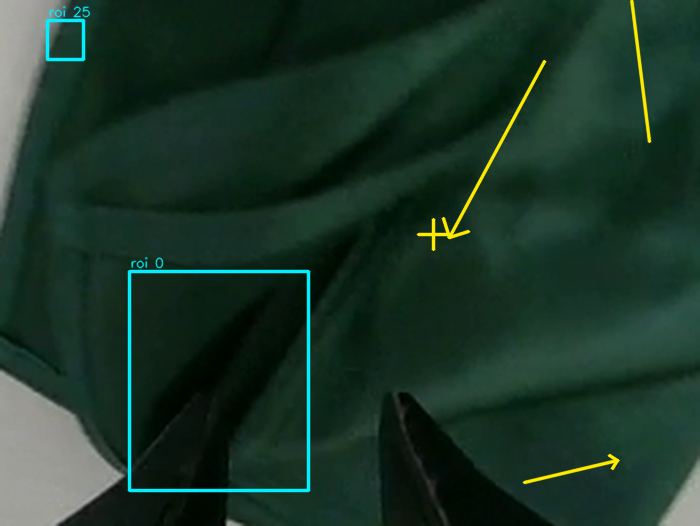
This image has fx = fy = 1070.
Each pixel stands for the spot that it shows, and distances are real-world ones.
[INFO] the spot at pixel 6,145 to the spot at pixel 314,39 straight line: 70 millimeters
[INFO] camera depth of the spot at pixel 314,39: 204 millimeters
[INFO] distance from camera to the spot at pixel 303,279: 213 millimeters
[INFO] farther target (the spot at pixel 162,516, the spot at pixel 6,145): the spot at pixel 6,145
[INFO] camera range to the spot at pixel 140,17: 208 millimeters
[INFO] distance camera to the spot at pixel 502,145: 206 millimeters
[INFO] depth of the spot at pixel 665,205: 207 millimeters
